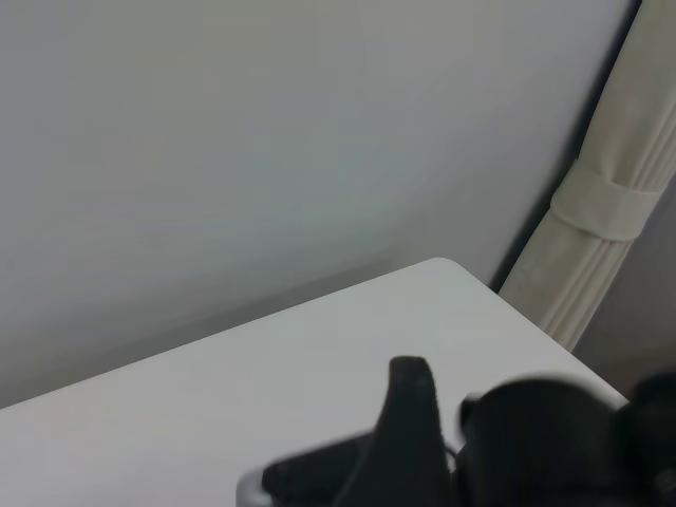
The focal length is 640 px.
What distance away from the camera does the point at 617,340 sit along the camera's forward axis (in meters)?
1.507

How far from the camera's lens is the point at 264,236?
739 mm

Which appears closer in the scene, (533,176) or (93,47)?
(93,47)

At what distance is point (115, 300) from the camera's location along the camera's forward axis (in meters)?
0.649

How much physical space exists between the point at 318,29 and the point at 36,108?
0.258 meters

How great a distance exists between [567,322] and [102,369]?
919mm

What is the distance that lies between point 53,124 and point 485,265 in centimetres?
88.8

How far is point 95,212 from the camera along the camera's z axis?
568mm

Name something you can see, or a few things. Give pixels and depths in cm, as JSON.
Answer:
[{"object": "table", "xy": [264, 371], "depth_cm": 64.9}, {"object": "tied pale curtain", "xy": [613, 231], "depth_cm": 112.4}]

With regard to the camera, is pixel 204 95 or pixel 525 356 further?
pixel 525 356

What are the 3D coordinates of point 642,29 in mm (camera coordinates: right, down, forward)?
(437, -341, 959)

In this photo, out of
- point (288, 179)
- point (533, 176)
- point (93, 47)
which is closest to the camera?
point (93, 47)

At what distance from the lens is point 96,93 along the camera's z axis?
502mm

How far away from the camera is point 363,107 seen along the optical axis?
71.3 centimetres

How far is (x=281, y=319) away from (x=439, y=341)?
188mm

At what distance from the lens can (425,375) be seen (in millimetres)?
118

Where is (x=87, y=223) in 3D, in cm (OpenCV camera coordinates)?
(-22.5, -3.3, 57.0)

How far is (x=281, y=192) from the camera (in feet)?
2.334
